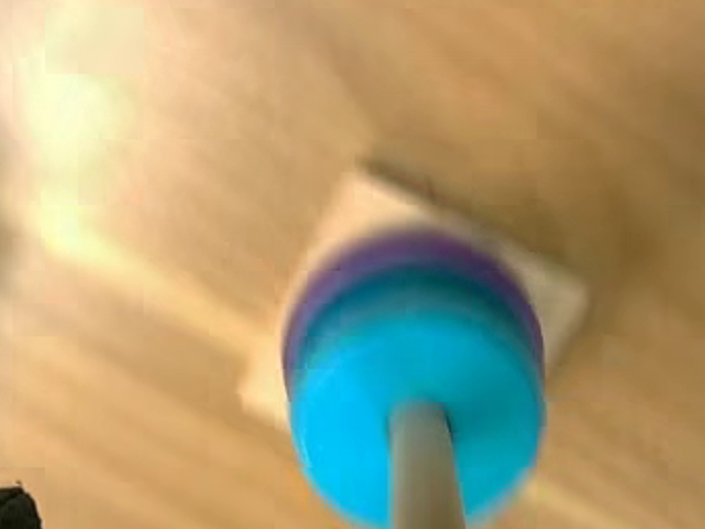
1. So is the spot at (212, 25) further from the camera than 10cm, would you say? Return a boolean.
true
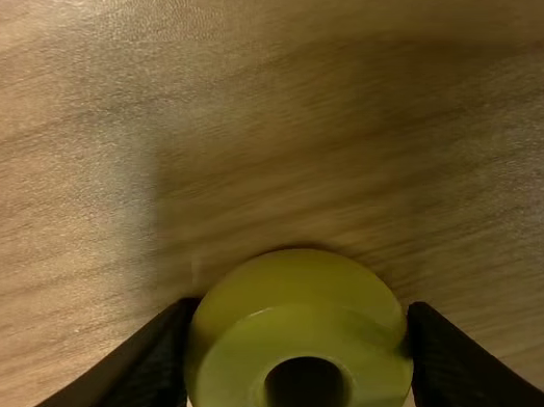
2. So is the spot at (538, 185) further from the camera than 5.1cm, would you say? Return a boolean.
true
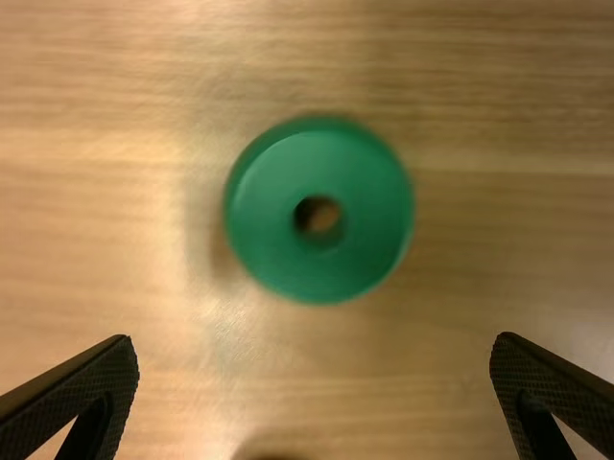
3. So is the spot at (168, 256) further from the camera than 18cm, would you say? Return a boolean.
false
